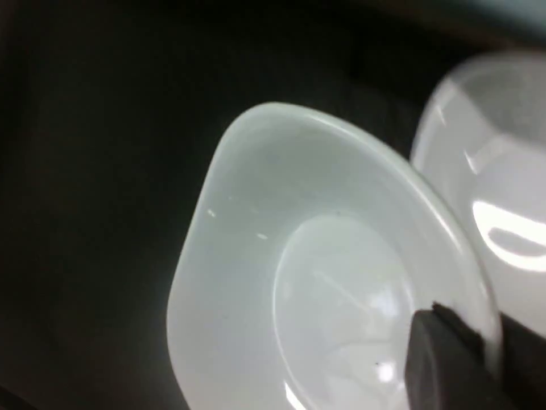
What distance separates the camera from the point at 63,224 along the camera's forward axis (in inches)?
13.78

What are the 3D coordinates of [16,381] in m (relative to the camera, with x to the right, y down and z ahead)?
(-0.172, 0.118, 0.345)

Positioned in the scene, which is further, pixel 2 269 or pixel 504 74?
pixel 2 269

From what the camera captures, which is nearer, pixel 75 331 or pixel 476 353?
pixel 476 353

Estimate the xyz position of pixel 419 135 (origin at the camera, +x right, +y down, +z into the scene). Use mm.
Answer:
(84, -40, 300)

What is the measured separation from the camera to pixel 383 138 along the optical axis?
0.307m

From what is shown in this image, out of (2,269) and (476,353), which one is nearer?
(476,353)

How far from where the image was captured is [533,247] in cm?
28.3

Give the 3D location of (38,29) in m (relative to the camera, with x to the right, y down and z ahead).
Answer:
(-0.165, -0.124, 0.367)

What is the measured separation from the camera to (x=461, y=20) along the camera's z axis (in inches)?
11.35

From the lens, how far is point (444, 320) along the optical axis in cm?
10.3

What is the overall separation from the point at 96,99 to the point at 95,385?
18.9 centimetres

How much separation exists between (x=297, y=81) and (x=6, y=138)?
207mm

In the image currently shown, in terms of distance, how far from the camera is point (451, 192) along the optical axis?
284 millimetres

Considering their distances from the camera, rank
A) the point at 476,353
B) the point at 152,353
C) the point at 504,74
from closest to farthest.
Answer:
the point at 476,353
the point at 504,74
the point at 152,353

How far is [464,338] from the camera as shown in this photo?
10.7 cm

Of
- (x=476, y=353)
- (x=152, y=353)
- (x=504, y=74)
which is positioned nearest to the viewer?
(x=476, y=353)

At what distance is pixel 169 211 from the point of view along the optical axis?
33.4 cm

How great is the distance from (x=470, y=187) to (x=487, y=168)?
0.014m

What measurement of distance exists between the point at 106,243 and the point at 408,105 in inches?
8.31

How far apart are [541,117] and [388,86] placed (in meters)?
0.083

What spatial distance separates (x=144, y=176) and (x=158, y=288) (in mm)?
74

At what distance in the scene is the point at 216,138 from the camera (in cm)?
33.0
